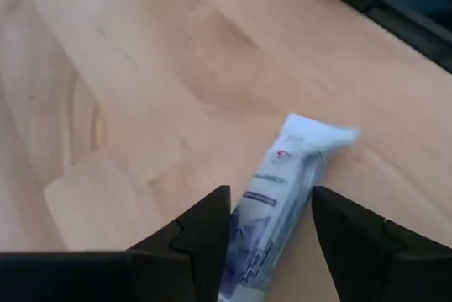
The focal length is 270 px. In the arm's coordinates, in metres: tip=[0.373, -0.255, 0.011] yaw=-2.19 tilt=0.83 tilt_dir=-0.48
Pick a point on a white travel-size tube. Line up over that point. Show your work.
White travel-size tube: pixel (277, 194)
Spot straight below the gripper: (273, 200)
Gap right in the picture ≈ 0.002 m
Gap up in the picture ≈ 0.001 m
Picture right, in the arm's axes = (cos(yaw), sin(yaw)) = (cos(-2.19), sin(-2.19)) = (-0.580, -0.814)
Picture up, in the arm's axes = (-sin(yaw), cos(yaw)) = (0.814, -0.580)
Move = gap right × picture right + gap up × picture up = 0.002 × (-0.580, -0.814) + 0.001 × (0.814, -0.580) = (0.000, -0.002) m
New position = tip + move = (0.373, -0.255) + (0.000, -0.002) = (0.373, -0.257) m
Length of the move = √(0.000² + (-0.002)²) = 0.002 m
Lined up already (within 0.02 m)? 0.002 < 0.02, so yes
